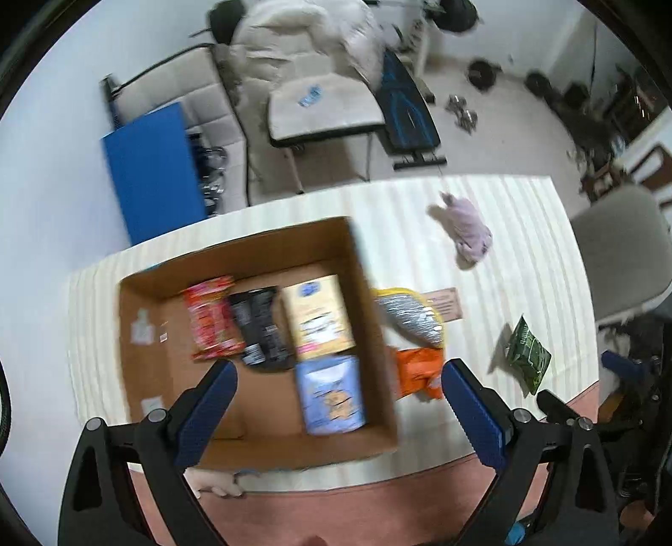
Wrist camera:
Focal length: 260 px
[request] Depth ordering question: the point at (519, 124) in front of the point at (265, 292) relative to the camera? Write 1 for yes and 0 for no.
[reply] 0
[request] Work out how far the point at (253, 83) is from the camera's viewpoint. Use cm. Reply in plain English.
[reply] The scene depth at the point at (253, 83) is 85.8 cm.
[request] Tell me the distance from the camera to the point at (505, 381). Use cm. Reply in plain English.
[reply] Along the camera's viewing axis, the point at (505, 381) is 32.5 cm out.
